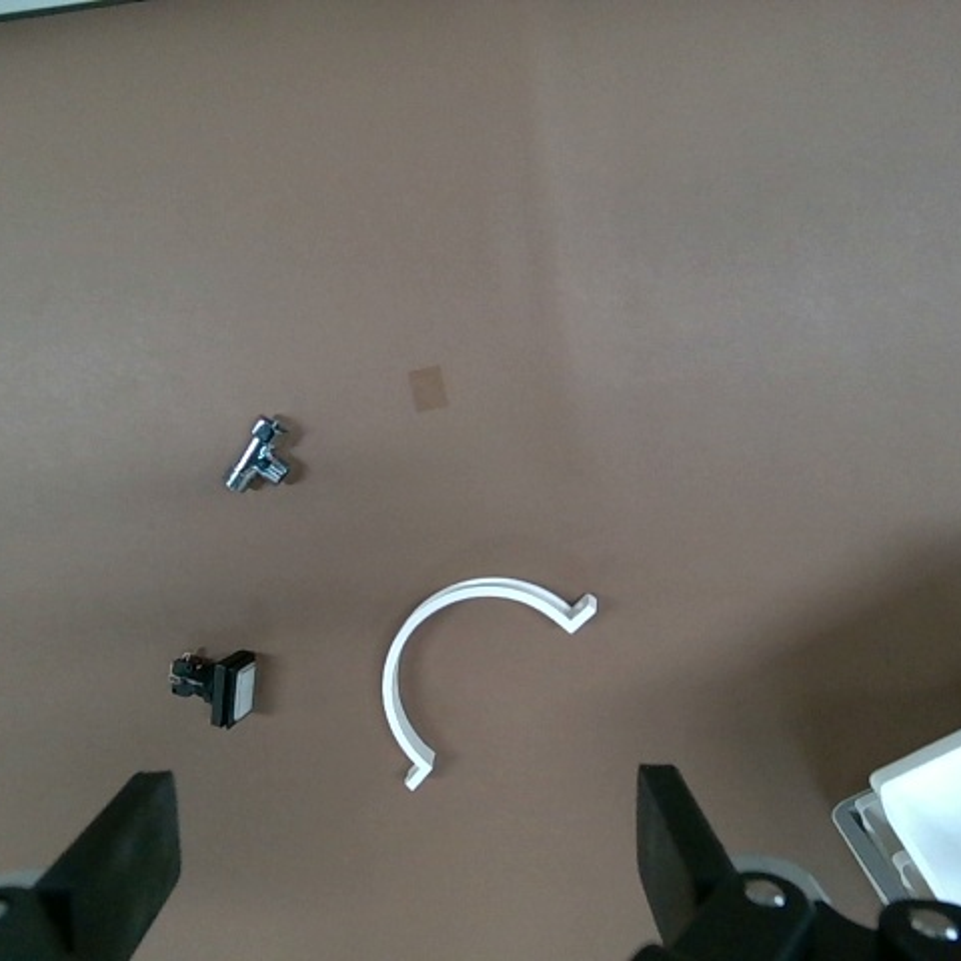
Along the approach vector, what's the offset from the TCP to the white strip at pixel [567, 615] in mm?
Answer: Around 384 millimeters.
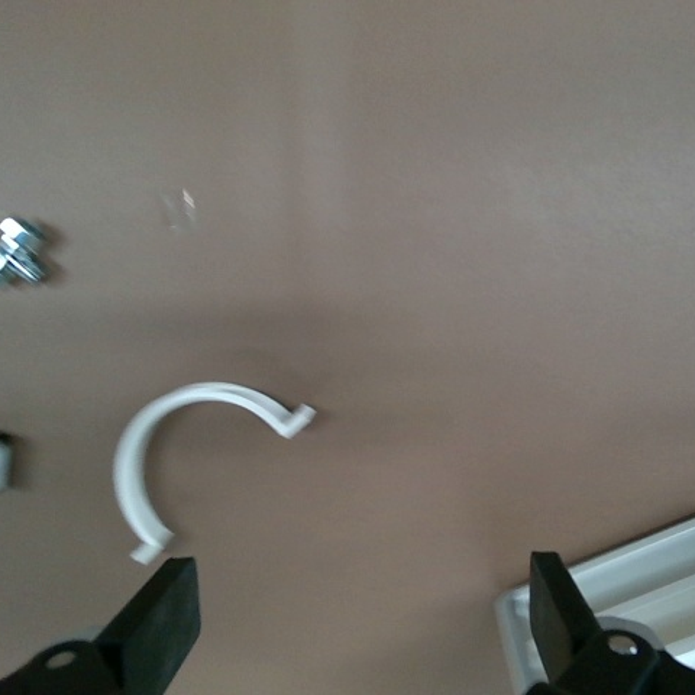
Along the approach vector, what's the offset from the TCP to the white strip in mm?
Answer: Around 298 millimeters.
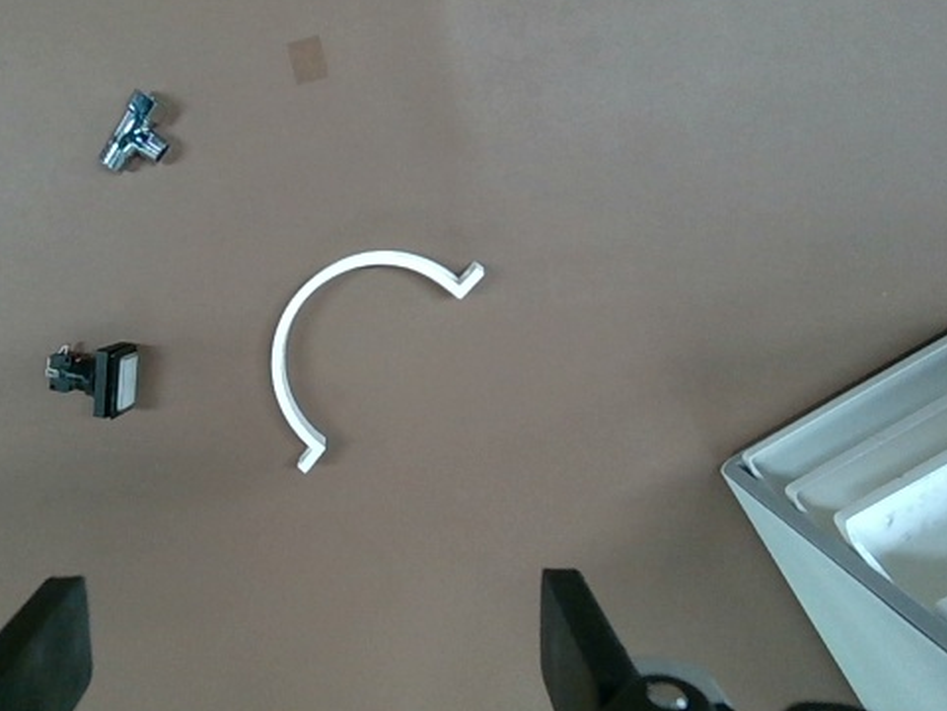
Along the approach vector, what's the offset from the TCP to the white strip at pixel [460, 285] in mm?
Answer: Around 385 millimeters.
